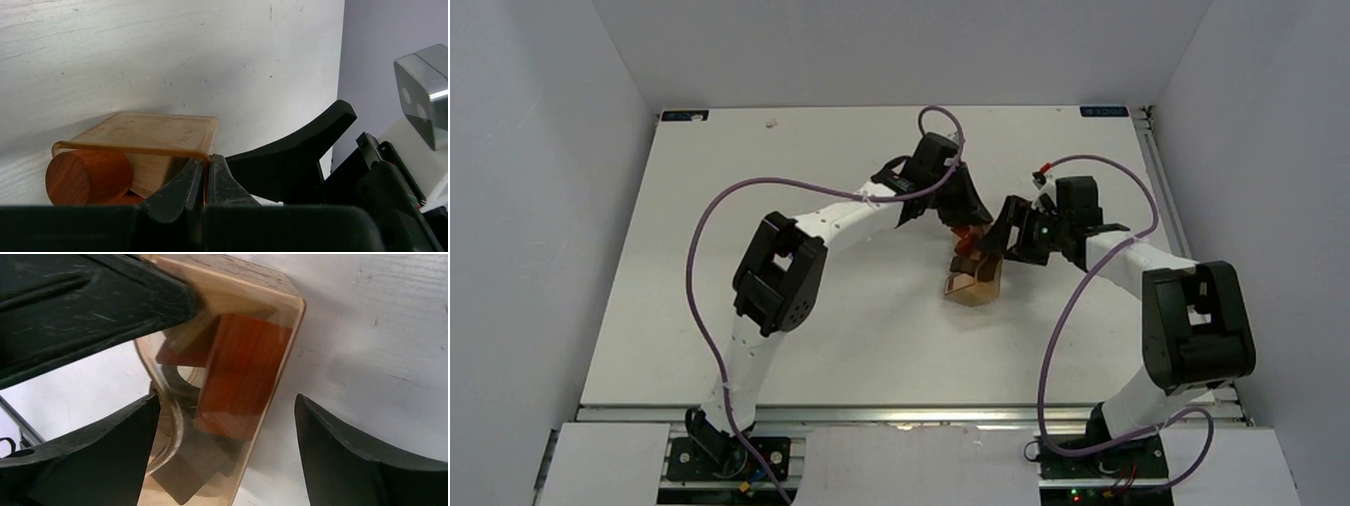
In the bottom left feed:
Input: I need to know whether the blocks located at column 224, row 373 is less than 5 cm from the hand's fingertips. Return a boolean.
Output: True
